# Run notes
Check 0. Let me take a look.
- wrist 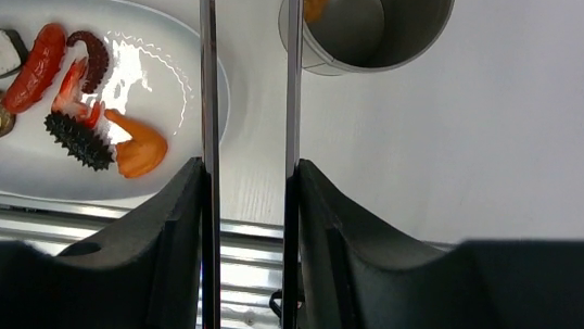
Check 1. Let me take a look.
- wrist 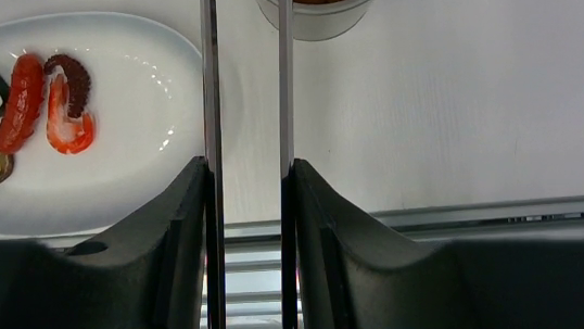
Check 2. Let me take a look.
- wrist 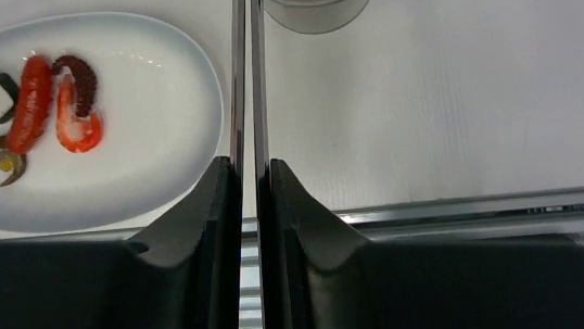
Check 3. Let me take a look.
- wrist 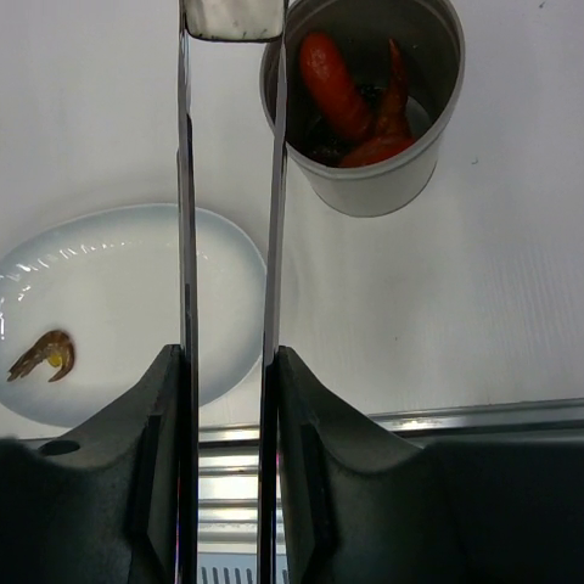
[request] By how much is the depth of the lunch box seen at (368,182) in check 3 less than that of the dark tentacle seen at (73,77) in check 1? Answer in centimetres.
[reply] 11.8 cm.
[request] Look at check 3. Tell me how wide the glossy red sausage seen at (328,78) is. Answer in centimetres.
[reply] About 2.6 cm.
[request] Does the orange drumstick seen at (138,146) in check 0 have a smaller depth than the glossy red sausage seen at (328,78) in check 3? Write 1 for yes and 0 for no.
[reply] 0
